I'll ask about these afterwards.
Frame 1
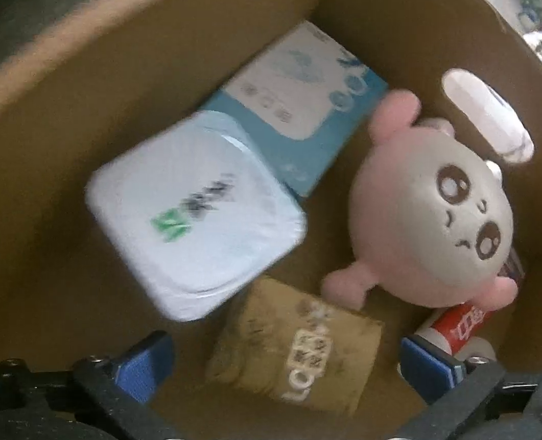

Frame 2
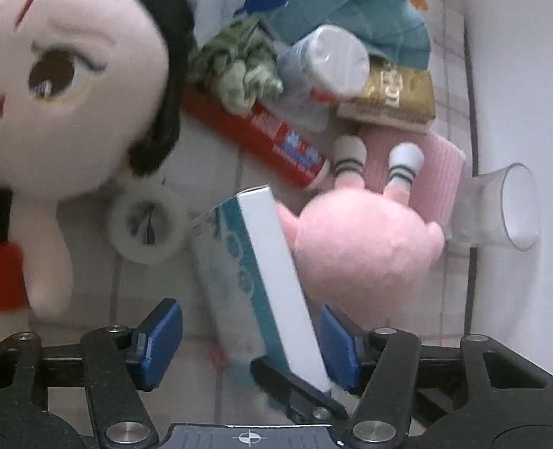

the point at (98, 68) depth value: 0.138m
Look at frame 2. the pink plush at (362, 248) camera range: 0.234m
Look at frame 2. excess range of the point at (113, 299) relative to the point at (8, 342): 0.144m
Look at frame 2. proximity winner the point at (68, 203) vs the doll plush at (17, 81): the doll plush at (17, 81)
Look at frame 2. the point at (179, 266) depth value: 0.247m
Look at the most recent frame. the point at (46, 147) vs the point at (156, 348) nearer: the point at (156, 348)
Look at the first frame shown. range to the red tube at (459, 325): 0.195m
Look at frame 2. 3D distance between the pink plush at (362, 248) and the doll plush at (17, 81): 0.191m
